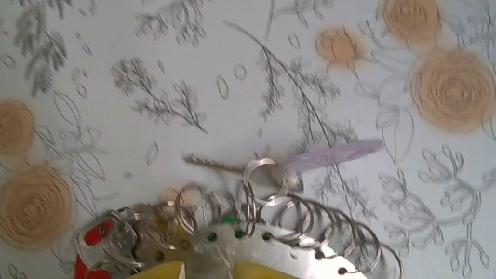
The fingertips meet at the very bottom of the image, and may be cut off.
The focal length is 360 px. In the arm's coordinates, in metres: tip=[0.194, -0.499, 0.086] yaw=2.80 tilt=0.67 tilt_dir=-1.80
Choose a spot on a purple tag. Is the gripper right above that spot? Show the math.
Purple tag: at (342, 153)
Going straight down, the gripper lands at: (220, 257)
Error right in the picture ≈ 0.055 m
Error up in the picture ≈ 0.044 m
Picture right, in the arm's axes = (cos(yaw), sin(yaw)) = (cos(2.80), sin(2.80)) = (-0.942, 0.335)
Picture up, in the arm's axes = (-sin(yaw), cos(yaw)) = (-0.335, -0.942)
Move = error right × picture right + error up × picture up = 0.055 × (-0.942, 0.335) + 0.044 × (-0.335, -0.942) = (-0.067, -0.023) m
Goal = tip + move = (0.194, -0.499) + (-0.067, -0.023) = (0.127, -0.522) m
Distance to move = √((-0.067)² + (-0.023)²) = 0.071 m
Lined up (within 0.02 m)? 0.071 ≥ 0.02, so no
